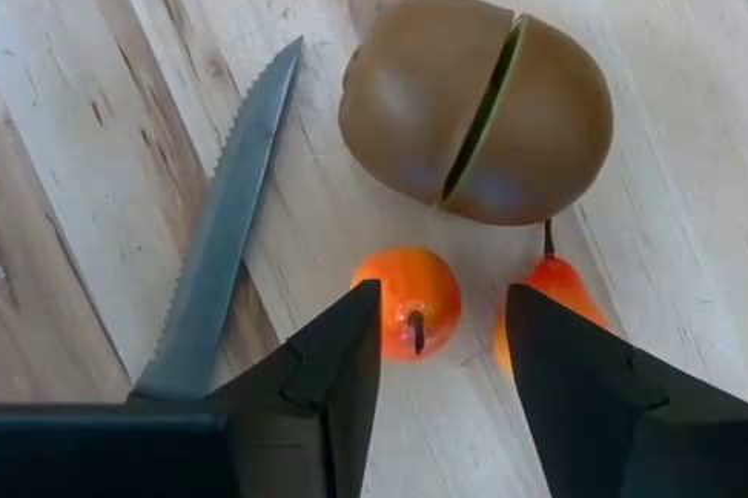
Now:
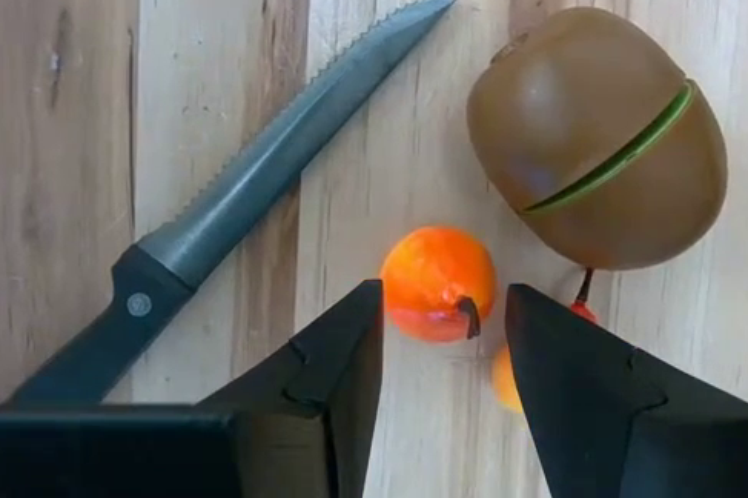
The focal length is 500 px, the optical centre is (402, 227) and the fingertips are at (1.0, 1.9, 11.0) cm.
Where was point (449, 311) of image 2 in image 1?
[407, 330]
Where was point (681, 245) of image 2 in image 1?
[594, 165]
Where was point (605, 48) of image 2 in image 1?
[426, 28]
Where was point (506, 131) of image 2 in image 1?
[378, 141]
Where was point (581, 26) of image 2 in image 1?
[400, 18]
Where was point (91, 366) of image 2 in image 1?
out of view
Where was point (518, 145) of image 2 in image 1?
[395, 148]
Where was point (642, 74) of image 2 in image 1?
[472, 33]
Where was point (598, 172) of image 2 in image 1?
[474, 140]
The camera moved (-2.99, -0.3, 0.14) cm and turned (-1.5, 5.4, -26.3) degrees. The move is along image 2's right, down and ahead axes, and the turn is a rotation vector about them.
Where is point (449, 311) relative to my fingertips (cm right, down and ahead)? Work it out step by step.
Same point in image 1: (407, 330)
Lens distortion: small
Corrected for the turn = (407, 330) rotated by (1.5, -5.4, 26.3) degrees = (318, 298)
Disparity in x = 318 - 449 = -131 px
Pixels from centre = 318 - 402 = -84 px
Depth = (focal length × move right - pixels from centre × move ahead) / disparity = (500 × (-2.99) - (-84) × 0.14) / (-131) = (-1495 - (-11.76)) / (-131) = -1483.24 / (-131) = 11.3 cm
Right of the camera = (x - centre x) × depth / focal length = (449 - 402) × 11.3 / 500 = 1.1 cm
Down from the camera = (y - centre y) × depth / focal length = (311 - 227) × 11.3 / 500 = 1.9 cm
Offset = (right, down, depth) - fingertips = (1.1, 1.9, 11.3) - (1.0, 1.9, 11.0) = (0.1, 0.0, 0.3) cm
Between the fingers? yes
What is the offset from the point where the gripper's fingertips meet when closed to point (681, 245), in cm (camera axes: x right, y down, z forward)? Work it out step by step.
Same point in image 1: (594, 165)
Lens distortion: small
Corrected for the turn = (594, 165) rotated by (1.5, -5.4, 26.3) degrees = (554, 233)
Disparity in x = 554 - 681 = -127 px
Pixels from centre = 554 - 402 = 152 px
Depth = (focal length × move right - pixels from centre × move ahead) / disparity = (500 × (-2.99) - 152 × 0.14) / (-127) = (-1495 - 21.28) / (-127) = -1516.28 / (-127) = 11.9 cm
Right of the camera = (x - centre x) × depth / focal length = (681 - 402) × 11.9 / 500 = 6.6 cm
Down from the camera = (y - centre y) × depth / focal length = (245 - 227) × 11.9 / 500 = 0.4 cm
Offset = (right, down, depth) - fingertips = (6.6, 0.4, 11.9) - (1.0, 1.9, 11.0) = (5.6, -1.5, 0.9) cm
Between the fingers? no
